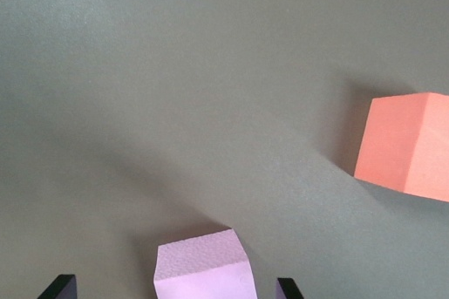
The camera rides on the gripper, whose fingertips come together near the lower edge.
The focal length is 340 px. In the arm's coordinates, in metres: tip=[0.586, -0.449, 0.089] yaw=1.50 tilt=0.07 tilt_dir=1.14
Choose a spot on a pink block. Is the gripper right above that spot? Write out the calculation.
Pink block: pixel (204, 278)
Spot straight below the gripper: (176, 234)
Offset right in the picture ≈ 0.017 m
Offset up in the picture ≈ -0.010 m
Picture right, in the arm's axes = (cos(yaw), sin(yaw)) = (cos(1.50), sin(1.50)) = (0.071, 0.997)
Picture up, in the arm's axes = (-sin(yaw), cos(yaw)) = (-0.997, 0.071)
Move = offset right · picture right + offset up · picture up = 0.017 · (0.071, 0.997) + (-0.010) · (-0.997, 0.071) = (0.011, 0.016) m
Goal = tip + move = (0.586, -0.449) + (0.011, 0.016) = (0.597, -0.433) m
Distance to move = √(0.011² + 0.016²) = 0.019 m
Lined up (within 0.02 m)? 0.019 < 0.02, so yes
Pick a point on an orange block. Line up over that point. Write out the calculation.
Orange block: pixel (417, 150)
Spot straight below the gripper: (176, 234)
Offset right in the picture ≈ 0.146 m
Offset up in the picture ≈ 0.065 m
Picture right, in the arm's axes = (cos(yaw), sin(yaw)) = (cos(1.50), sin(1.50)) = (0.071, 0.997)
Picture up, in the arm's axes = (-sin(yaw), cos(yaw)) = (-0.997, 0.071)
Move = offset right · picture right + offset up · picture up = 0.146 · (0.071, 0.997) + 0.065 · (-0.997, 0.071) = (-0.054, 0.150) m
Goal = tip + move = (0.586, -0.449) + (-0.054, 0.150) = (0.532, -0.299) m
Distance to move = √((-0.054)² + 0.150²) = 0.159 m
Lined up before the move (within 0.02 m)? 0.159 ≥ 0.02, so no
